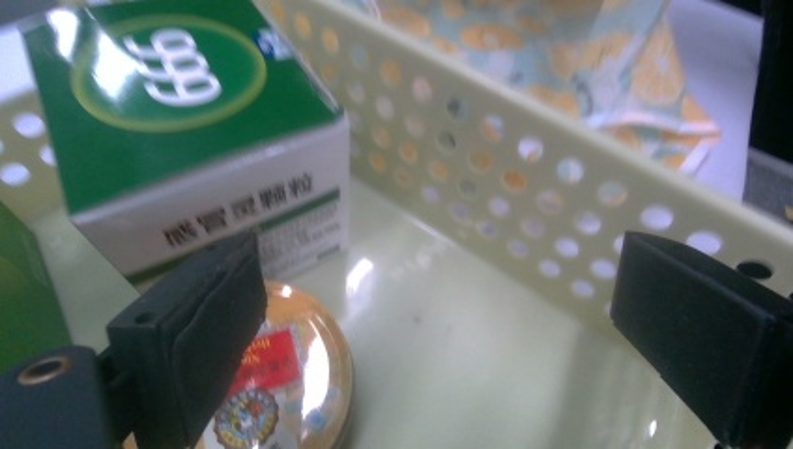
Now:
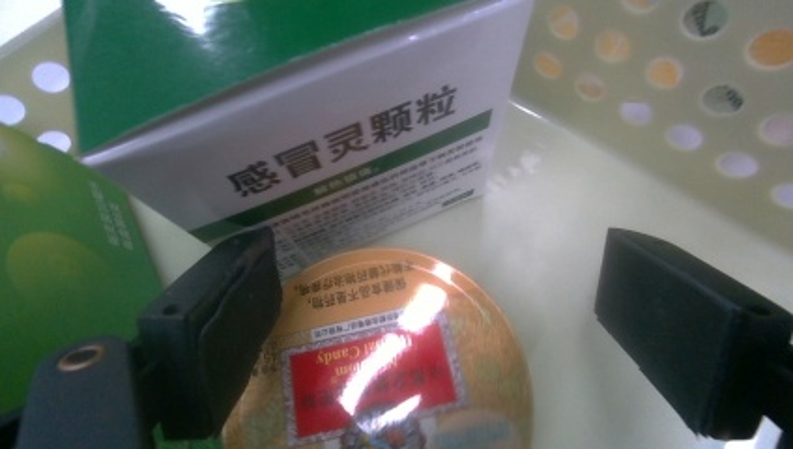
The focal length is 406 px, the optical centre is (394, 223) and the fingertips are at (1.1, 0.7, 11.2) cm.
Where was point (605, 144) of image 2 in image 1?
[420, 216]
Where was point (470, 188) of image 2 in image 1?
[335, 243]
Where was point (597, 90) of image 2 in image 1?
[406, 179]
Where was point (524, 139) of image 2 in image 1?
[368, 210]
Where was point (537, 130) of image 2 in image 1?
[374, 203]
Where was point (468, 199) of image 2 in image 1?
[337, 254]
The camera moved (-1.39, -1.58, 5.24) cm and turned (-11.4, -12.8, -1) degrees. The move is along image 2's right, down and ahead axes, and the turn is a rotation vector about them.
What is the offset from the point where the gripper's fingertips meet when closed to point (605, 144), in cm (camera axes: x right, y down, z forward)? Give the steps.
In image 1: (420, 216)
Lens distortion: small
Without the rotation = (420, 216) rotated by (11.4, 12.8, 1) degrees = (517, 133)
Parallax in x = 517 − 605 = -88 px
Pixels from centre = 517 − 394 = 123 px
Depth = (focal length × move right − pixels from centre × move ahead) ÷ parallax = (406 × (-1.39) − 123 × 5.24) ÷ (-88) = (-564.34 − 644.52) ÷ (-88) = -1208.86 ÷ (-88) = 13.7 cm
Right of the camera = (x − centre x) × depth ÷ focal length = (605 − 394) × 13.7 ÷ 406 = 7.1 cm
Down from the camera = (y − centre y) × depth ÷ focal length = (144 − 223) × 13.7 ÷ 406 = -2.7 cm
Offset = (right, down, depth) − fingertips = (7.1, -2.7, 13.7) − (1.1, 0.7, 11.2) = (6.0, -3.4, 2.5) cm
Between the fingers? no
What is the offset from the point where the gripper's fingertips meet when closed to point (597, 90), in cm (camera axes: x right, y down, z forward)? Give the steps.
In image 1: (406, 179)
Lens distortion: small
Without the rotation = (406, 179) rotated by (11.4, 12.8, 1) degrees = (503, 92)
Parallax in x = 503 − 597 = -94 px
Pixels from centre = 503 − 394 = 109 px
Depth = (focal length × move right − pixels from centre × move ahead) ÷ parallax = (406 × (-1.39) − 109 × 5.24) ÷ (-94) = (-564.34 − 571.16) ÷ (-94) = -1135.5 ÷ (-94) = 12.1 cm
Right of the camera = (x − centre x) × depth ÷ focal length = (597 − 394) × 12.1 ÷ 406 = 6.0 cm
Down from the camera = (y − centre y) × depth ÷ focal length = (90 − 223) × 12.1 ÷ 406 = -4.0 cm
Offset = (right, down, depth) − fingertips = (6.0, -4.0, 12.1) − (1.1, 0.7, 11.2) = (4.9, -4.7, 0.9) cm
Between the fingers? no
